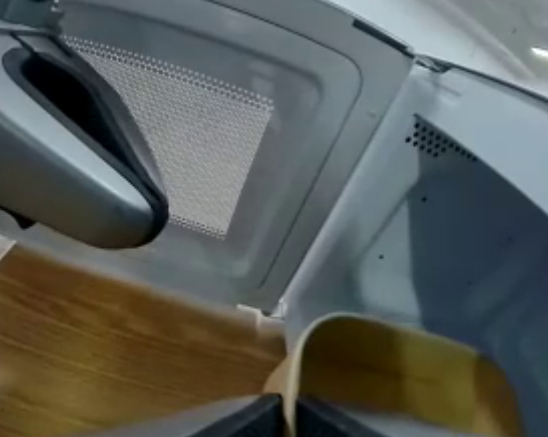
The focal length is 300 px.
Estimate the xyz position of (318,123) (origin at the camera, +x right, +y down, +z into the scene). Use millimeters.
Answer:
(26, -58, 180)

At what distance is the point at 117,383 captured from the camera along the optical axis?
7.47 inches

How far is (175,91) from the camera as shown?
18.0 cm

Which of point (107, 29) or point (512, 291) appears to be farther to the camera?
point (512, 291)

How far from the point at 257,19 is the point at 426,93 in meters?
0.102

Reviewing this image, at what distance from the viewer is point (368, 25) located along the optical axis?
0.145 meters

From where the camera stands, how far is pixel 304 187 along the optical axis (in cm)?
20.4

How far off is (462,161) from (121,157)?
199mm

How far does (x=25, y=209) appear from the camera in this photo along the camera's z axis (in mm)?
83

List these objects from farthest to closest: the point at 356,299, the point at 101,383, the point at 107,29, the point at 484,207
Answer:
1. the point at 356,299
2. the point at 484,207
3. the point at 101,383
4. the point at 107,29

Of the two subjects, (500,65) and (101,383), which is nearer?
(101,383)

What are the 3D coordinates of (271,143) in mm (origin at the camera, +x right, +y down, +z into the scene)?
(-1, -48, 192)

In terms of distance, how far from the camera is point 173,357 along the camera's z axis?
22.1cm

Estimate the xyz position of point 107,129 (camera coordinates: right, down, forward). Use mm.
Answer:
(-67, -37, 114)

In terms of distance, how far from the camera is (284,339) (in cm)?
26.8

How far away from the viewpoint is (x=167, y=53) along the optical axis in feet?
0.544

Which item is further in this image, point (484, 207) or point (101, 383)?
point (484, 207)

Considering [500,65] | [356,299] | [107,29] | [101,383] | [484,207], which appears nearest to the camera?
[107,29]

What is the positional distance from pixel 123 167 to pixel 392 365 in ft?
0.511

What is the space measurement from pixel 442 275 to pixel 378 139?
16.9cm

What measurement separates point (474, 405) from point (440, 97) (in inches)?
7.19

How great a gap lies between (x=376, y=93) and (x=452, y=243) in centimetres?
15.9

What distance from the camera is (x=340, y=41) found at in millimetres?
152
